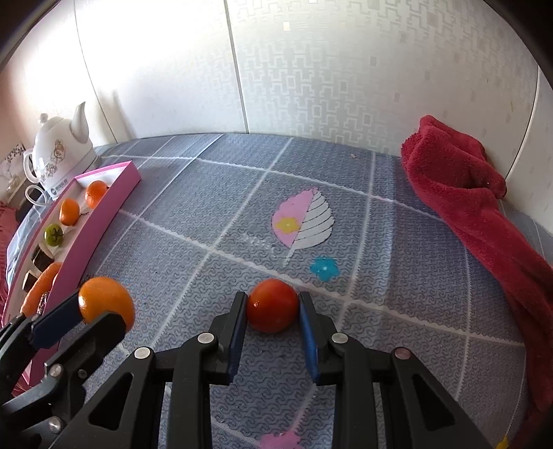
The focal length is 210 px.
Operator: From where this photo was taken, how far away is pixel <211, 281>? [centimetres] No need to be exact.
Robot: Relative to the camera, pixel <211, 281> sits at a depth of 14 centimetres.
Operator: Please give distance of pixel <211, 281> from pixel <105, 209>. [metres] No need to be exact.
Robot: The vector from pixel <211, 281> to pixel <105, 209> has a length of 0.17 metres.
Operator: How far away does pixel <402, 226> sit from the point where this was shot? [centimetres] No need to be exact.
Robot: Pixel <402, 226> sits 15 centimetres from the camera.
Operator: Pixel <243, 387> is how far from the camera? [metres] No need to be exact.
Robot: The camera is separated from pixel <243, 387> by 0.10 metres.
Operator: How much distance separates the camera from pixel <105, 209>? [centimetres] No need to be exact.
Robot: Pixel <105, 209> sits 19 centimetres from the camera.
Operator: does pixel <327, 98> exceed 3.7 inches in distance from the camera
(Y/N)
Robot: Y
